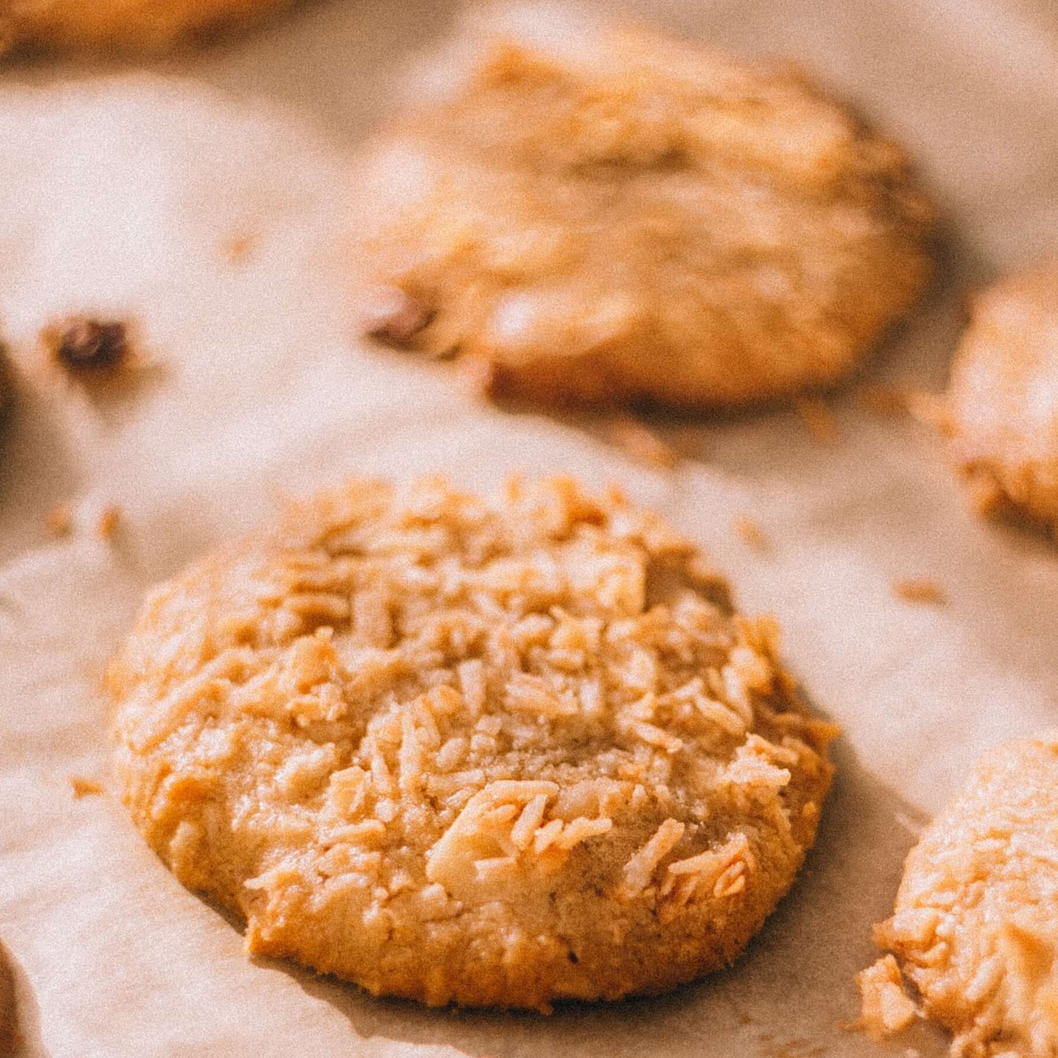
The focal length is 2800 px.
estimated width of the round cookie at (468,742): 6.4 centimeters.
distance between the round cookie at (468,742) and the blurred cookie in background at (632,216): 7.0 centimeters.
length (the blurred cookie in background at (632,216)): 6.1 centimeters.
